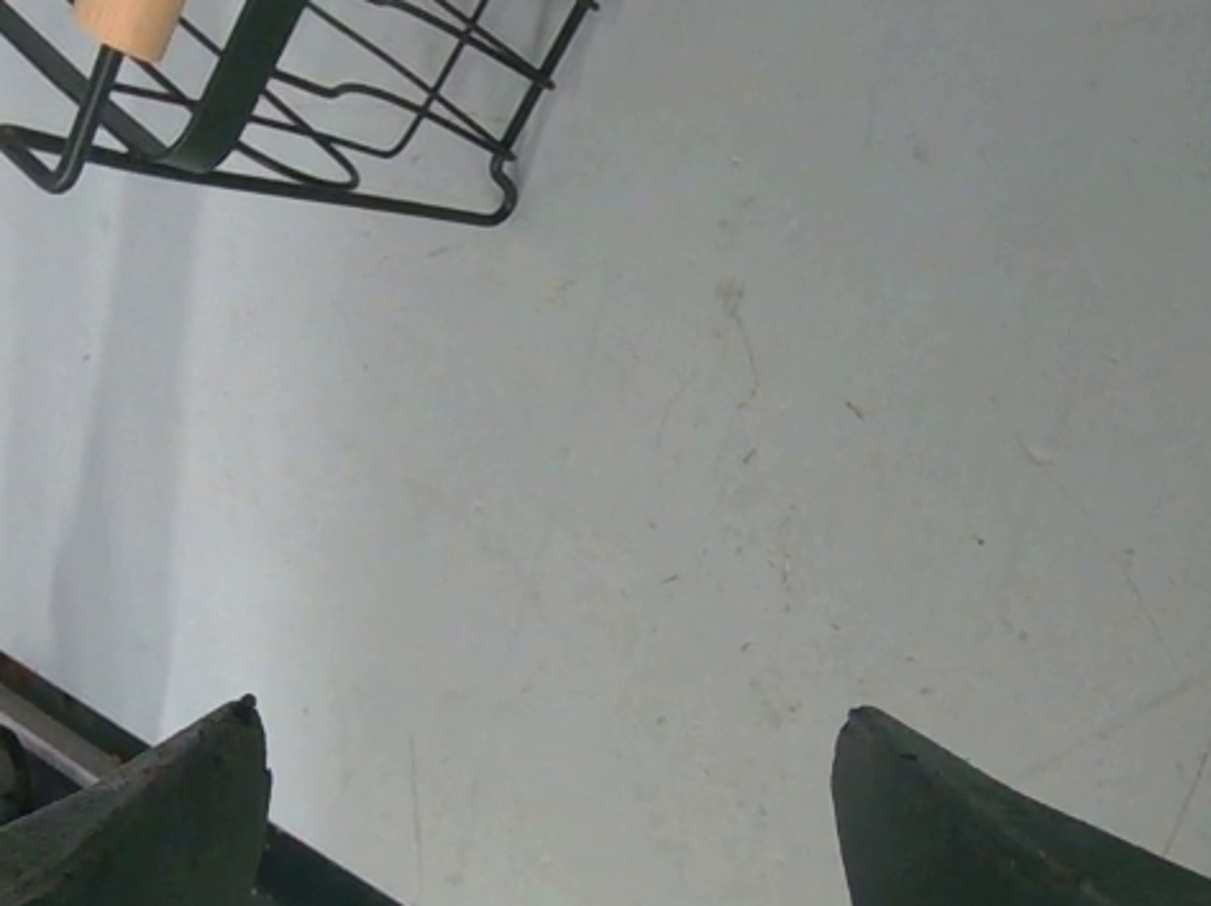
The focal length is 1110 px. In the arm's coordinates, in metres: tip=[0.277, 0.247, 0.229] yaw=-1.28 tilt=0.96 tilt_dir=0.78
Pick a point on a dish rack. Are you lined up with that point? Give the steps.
Dish rack: at (336, 95)
Where the gripper would land if it went straight down: (956, 610)
Gap right in the picture ≈ -0.242 m
Gap up in the picture ≈ 0.196 m
Picture right, in the arm's axes = (cos(yaw), sin(yaw)) = (cos(-1.28), sin(-1.28)) = (0.287, -0.958)
Picture up, in the arm's axes = (-sin(yaw), cos(yaw)) = (0.958, 0.287)
Move = gap right × picture right + gap up × picture up = -0.242 × (0.287, -0.958) + 0.196 × (0.958, 0.287) = (0.118, 0.288) m
Goal = tip + move = (0.277, 0.247) + (0.118, 0.288) = (0.395, 0.535) m
Distance to move = √(0.118² + 0.288²) = 0.311 m
Lined up (within 0.02 m)? 0.311 ≥ 0.02, so no
